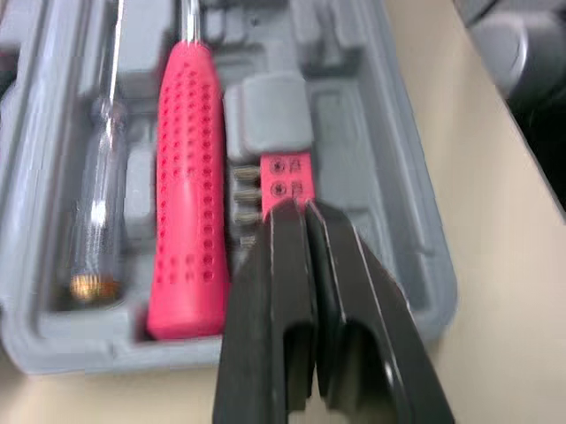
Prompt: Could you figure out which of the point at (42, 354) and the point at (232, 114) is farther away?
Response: The point at (232, 114)

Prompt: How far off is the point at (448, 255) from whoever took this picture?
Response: 9.7 centimeters

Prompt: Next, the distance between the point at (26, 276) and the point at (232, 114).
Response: 7.3 centimeters

